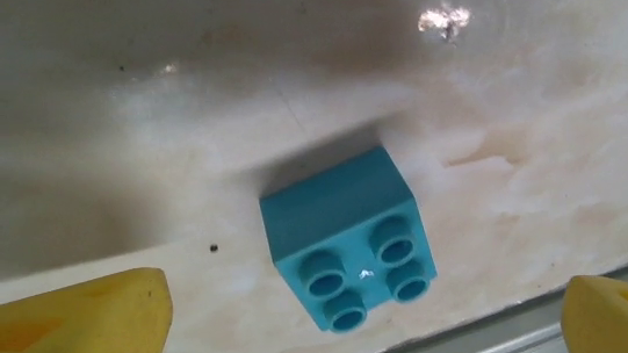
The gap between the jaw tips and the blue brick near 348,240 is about 1.2 cm.
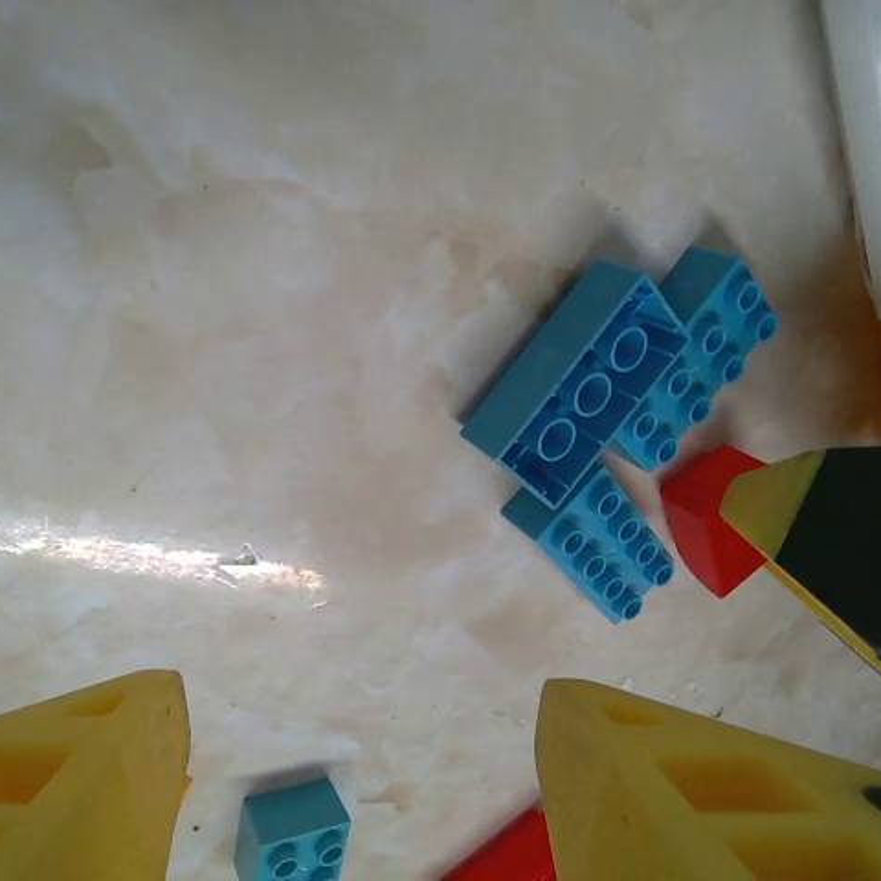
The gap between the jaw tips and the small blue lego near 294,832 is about 16.3 cm.
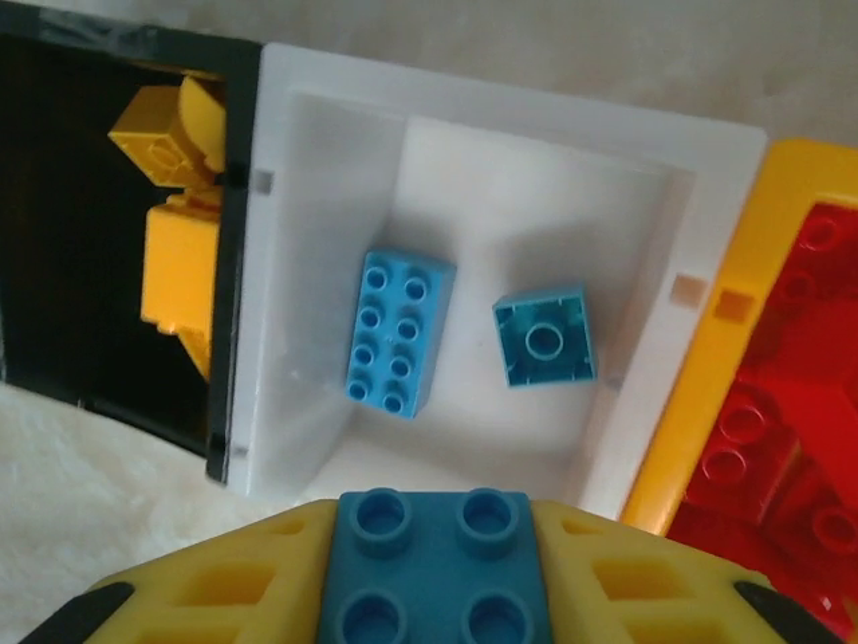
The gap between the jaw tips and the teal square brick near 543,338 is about 10.7 cm.
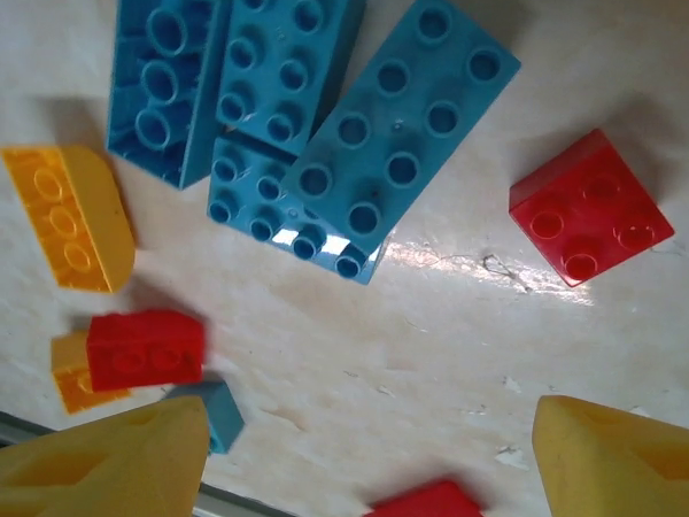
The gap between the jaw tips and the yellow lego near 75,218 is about 15.4 cm.
